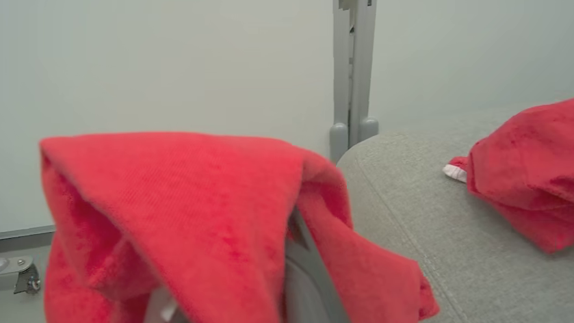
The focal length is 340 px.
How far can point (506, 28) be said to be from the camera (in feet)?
2.363

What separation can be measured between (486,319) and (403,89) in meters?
0.580

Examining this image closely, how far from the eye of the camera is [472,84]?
0.773 meters

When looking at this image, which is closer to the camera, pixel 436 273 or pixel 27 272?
pixel 436 273

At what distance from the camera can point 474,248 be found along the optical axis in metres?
0.294

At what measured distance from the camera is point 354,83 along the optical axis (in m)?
0.730

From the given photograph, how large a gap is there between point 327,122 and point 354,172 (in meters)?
0.327

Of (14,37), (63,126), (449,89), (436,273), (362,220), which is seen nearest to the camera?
(436,273)

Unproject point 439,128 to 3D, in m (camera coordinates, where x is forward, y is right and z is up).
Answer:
(0.459, 0.195, 0.042)

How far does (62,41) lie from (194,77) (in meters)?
0.249

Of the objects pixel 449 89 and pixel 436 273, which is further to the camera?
pixel 449 89

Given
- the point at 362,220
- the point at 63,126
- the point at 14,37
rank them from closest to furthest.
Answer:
the point at 362,220 → the point at 14,37 → the point at 63,126

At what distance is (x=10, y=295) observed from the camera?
2.243 feet

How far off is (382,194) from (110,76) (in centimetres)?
54.7

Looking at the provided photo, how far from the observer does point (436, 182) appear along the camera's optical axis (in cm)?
36.6

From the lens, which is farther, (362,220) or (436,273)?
(362,220)

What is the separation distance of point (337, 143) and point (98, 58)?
52.4 centimetres

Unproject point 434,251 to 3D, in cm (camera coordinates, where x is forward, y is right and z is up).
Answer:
(30.8, 12.8, -7.9)

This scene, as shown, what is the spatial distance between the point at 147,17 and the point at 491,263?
0.619m

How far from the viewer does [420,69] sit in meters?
0.735

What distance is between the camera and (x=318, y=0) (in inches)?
25.05

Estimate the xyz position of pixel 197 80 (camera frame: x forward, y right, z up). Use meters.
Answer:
(0.664, -0.180, 0.163)

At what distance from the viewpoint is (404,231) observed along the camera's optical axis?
34.0 cm
